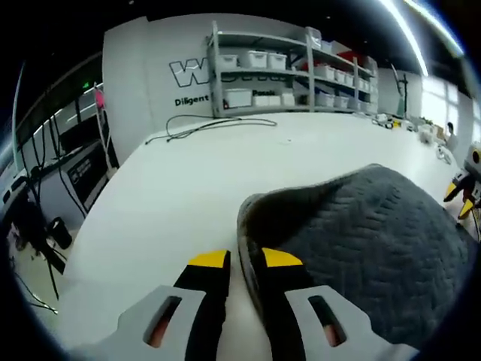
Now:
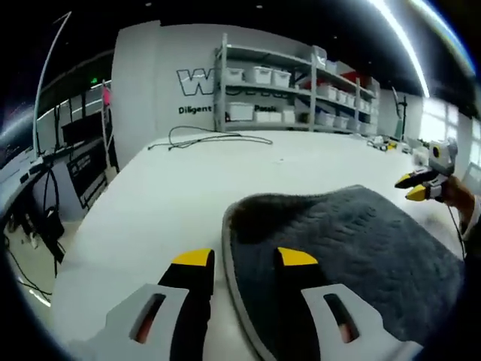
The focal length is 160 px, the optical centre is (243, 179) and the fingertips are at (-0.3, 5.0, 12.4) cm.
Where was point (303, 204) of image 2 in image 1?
[329, 190]
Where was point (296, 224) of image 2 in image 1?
[323, 213]
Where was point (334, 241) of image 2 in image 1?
[369, 230]
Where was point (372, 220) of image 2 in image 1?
[399, 203]
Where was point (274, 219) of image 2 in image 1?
[299, 209]
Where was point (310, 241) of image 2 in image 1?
[342, 232]
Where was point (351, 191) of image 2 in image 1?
[371, 171]
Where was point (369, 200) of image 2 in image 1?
[391, 180]
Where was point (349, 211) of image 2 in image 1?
[377, 194]
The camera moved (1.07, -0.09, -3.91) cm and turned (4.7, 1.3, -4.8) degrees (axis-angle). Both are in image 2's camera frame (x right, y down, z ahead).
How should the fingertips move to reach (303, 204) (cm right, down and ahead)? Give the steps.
In image 1: (329, 190)
Lens distortion: too large to triangulate
Estimated depth ≈ 20.9 cm
Right of the camera ≈ 8.3 cm
Down from the camera ≈ 3.5 cm
From the fingertips = (right, down, depth) - fingertips = (8.3, 3.5, 20.9) - (-0.3, 5.0, 12.4) = (8.6, -1.5, 8.5) cm
Between the fingers? no
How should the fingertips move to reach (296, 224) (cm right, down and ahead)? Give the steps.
In image 1: (323, 213)
Lens distortion: too large to triangulate
Estimated depth ≈ 18.4 cm
Right of the camera ≈ 6.6 cm
Down from the camera ≈ 5.5 cm
From the fingertips = (right, down, depth) - fingertips = (6.6, 5.5, 18.4) - (-0.3, 5.0, 12.4) = (6.9, 0.5, 6.0) cm
Between the fingers? no
